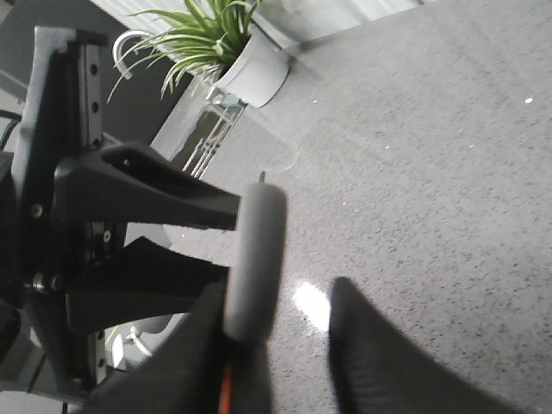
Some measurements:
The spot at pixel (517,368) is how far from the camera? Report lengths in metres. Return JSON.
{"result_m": 0.299}

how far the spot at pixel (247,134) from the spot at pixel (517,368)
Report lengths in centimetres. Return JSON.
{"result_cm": 85.4}

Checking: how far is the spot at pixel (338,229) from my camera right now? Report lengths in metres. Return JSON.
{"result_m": 0.549}

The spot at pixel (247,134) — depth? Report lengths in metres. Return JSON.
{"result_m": 1.067}

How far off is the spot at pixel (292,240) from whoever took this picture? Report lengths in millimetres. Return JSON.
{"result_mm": 626}

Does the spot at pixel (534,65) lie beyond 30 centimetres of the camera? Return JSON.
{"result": true}

